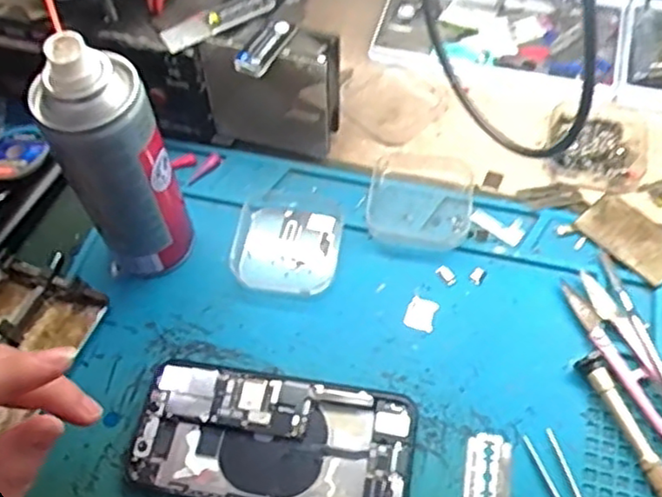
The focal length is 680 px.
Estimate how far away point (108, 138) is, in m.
0.33
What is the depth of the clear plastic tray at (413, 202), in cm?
43.4
